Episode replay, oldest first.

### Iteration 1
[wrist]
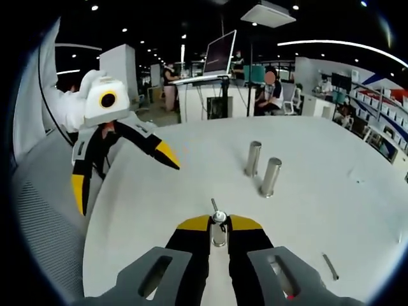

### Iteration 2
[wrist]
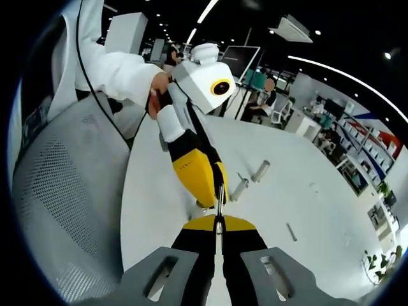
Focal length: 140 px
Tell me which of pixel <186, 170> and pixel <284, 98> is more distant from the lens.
pixel <284, 98>

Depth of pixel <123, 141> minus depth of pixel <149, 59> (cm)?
-320.2 cm

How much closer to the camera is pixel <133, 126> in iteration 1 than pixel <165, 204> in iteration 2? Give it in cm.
3.8 cm

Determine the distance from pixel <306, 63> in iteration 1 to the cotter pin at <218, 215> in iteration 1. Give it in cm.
617.4 cm

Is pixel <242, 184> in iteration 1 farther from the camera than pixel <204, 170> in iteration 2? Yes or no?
yes

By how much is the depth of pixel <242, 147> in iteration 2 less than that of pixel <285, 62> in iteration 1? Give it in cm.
339.1 cm

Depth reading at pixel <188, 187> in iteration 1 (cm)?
22.4 cm

